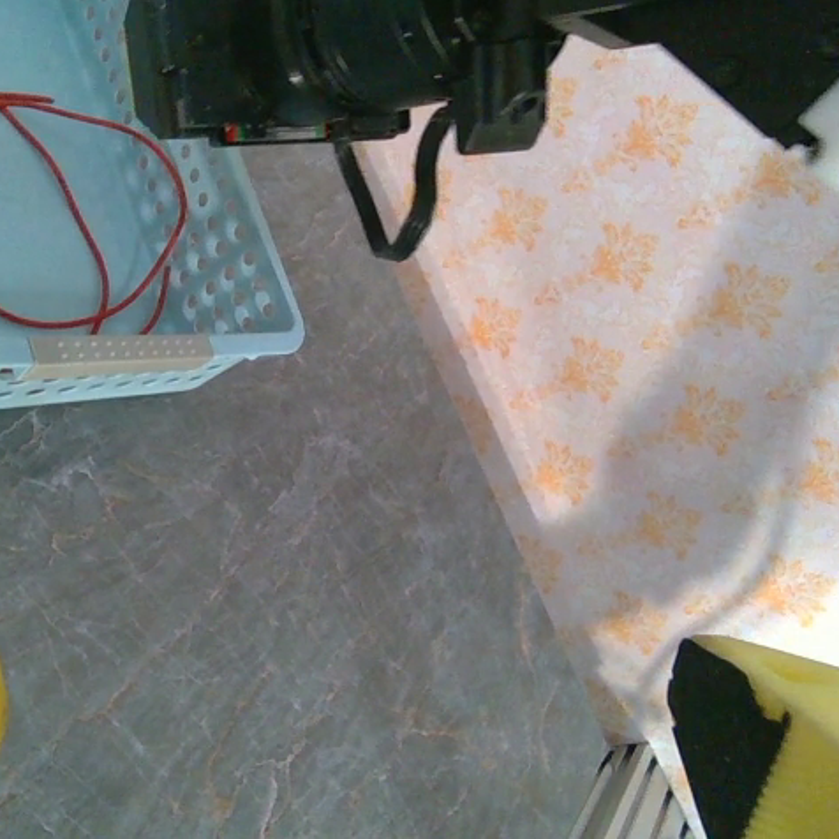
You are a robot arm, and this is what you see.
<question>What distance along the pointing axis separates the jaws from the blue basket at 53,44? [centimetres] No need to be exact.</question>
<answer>39 cm.</answer>
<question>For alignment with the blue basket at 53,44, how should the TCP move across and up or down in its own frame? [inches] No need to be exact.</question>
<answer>Left 7 in, up 4 in.</answer>
